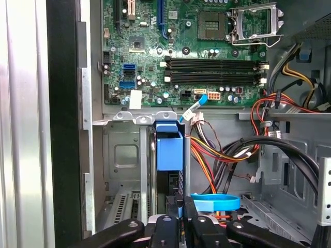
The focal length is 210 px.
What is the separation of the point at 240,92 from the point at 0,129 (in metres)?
0.362

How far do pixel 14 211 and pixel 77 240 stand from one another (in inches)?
9.46

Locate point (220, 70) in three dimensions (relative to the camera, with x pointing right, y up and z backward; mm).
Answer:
(83, 83, -304)

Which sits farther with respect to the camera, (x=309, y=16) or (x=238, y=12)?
(x=238, y=12)

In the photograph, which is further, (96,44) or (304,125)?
(96,44)

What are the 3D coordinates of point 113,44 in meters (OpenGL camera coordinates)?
(-0.075, 0.117, -0.290)

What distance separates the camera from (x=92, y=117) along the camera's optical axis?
0.496 ft

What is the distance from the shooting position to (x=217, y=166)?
0.905ft

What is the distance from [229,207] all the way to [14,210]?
1.063 feet

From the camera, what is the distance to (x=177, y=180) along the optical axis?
0.567 ft

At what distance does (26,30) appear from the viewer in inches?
11.63

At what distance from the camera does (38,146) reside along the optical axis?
30.8cm

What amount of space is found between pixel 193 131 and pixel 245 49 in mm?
148

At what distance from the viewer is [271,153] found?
28.0 centimetres

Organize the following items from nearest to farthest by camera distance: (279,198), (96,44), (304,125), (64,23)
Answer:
(64,23), (304,125), (96,44), (279,198)

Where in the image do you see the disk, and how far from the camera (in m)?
(170, 150), 0.166 m

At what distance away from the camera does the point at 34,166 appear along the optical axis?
31.0cm

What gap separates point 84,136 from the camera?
0.150 meters
